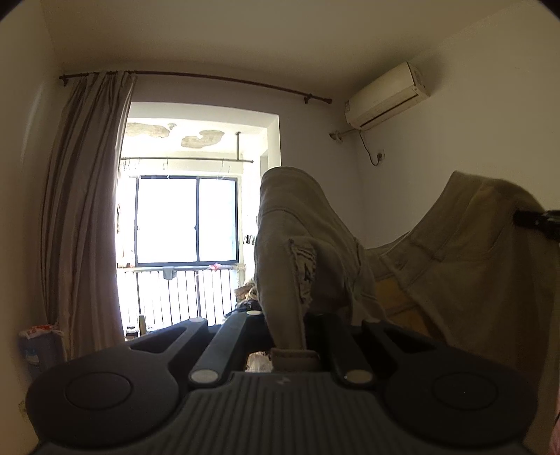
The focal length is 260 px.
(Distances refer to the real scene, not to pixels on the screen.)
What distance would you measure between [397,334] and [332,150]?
247.1 cm

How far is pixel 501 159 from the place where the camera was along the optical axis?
1152 millimetres

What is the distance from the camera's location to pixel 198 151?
289.2 cm

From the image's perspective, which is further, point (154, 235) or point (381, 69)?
point (154, 235)

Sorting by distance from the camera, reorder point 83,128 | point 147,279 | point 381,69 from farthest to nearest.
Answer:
point 147,279 > point 381,69 > point 83,128

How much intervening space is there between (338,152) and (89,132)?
218.4 centimetres

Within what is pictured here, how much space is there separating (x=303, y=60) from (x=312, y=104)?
0.516 meters

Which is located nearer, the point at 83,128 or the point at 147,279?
the point at 83,128

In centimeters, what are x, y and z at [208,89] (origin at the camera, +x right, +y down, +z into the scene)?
(-61.5, -124.8, 186.1)

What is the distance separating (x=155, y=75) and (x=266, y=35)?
3.132 feet

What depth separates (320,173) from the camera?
2.279m

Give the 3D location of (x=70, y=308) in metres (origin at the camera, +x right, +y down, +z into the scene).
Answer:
(-1.489, 0.480, 1.350)

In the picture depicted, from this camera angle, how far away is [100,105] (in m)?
1.466

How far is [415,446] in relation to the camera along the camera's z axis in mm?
35

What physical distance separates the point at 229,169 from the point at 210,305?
5.388ft

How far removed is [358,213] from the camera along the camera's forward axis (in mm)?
2422

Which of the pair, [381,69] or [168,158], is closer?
[381,69]

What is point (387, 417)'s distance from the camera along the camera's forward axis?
0.147ft

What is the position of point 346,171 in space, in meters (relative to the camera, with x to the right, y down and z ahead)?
(0.615, -0.657, 2.403)

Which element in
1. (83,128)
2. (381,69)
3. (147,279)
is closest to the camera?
(83,128)

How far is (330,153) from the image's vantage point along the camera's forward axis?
2.337 metres

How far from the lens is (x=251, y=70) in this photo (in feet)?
6.298

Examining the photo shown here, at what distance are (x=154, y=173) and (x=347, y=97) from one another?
232.1cm
